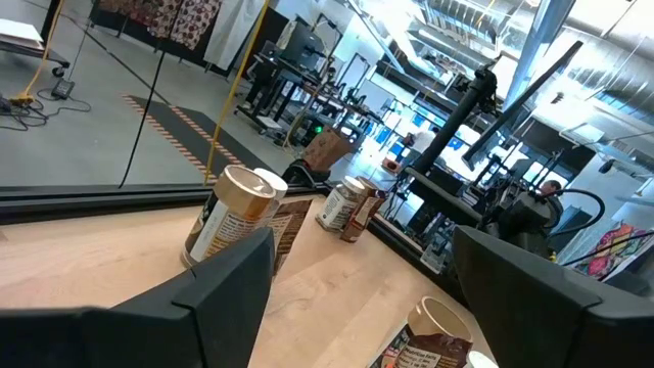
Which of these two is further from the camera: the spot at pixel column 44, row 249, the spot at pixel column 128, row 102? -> The spot at pixel column 128, row 102 is farther.
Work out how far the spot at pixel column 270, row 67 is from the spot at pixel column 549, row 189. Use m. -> Around 4.39 meters, point to point.
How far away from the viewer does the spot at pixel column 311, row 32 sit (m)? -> 4.32 meters, roughly.
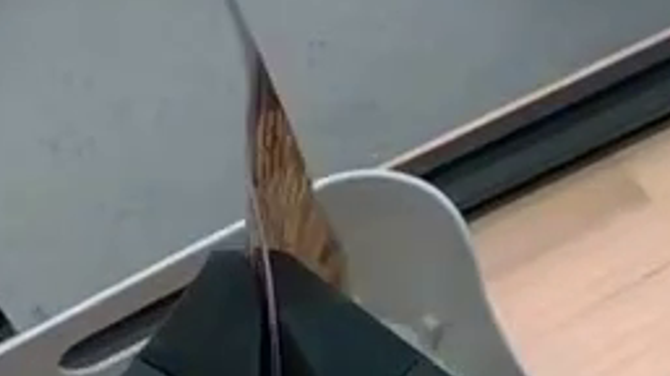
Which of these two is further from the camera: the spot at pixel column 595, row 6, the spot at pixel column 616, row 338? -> The spot at pixel column 595, row 6 is farther.
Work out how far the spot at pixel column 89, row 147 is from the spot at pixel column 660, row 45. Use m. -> Around 1.09 meters, point to point.
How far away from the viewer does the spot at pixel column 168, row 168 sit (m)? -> 1.24 meters, roughly.
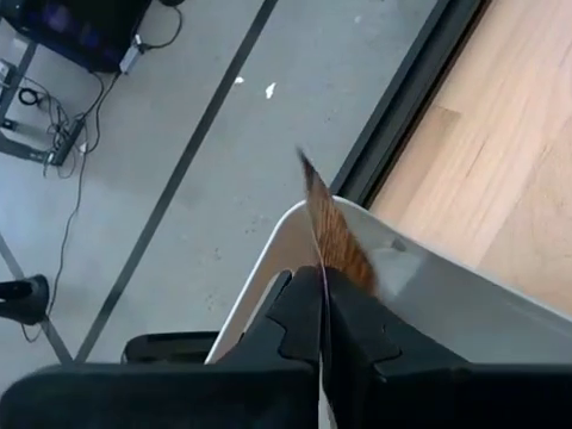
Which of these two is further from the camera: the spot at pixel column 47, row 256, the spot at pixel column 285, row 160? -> The spot at pixel column 47, row 256 is farther.
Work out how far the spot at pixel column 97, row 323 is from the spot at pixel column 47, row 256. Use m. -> Around 0.59 meters, point to point.
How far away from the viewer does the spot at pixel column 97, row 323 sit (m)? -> 1.66 meters, roughly.
